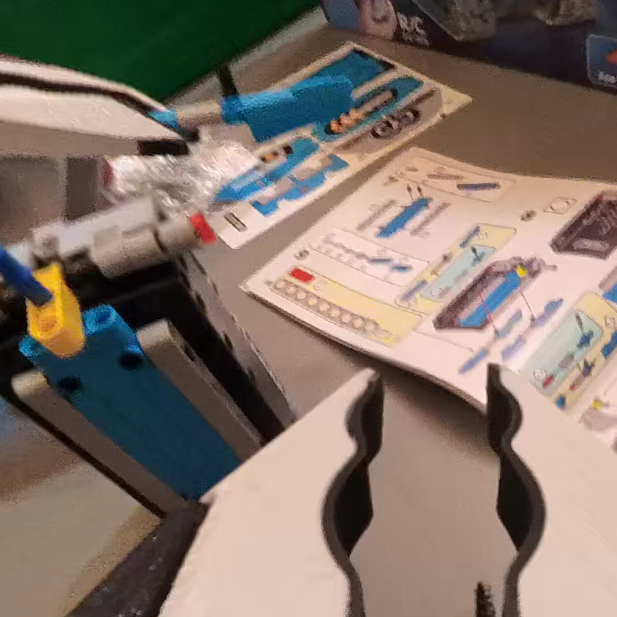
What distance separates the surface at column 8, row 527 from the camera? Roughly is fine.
27cm.
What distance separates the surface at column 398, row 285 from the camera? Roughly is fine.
28cm.
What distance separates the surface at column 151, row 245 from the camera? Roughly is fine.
16cm.
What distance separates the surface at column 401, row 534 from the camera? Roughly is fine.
20cm.
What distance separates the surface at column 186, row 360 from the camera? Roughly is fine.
17cm.
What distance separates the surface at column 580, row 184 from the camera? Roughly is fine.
28cm.
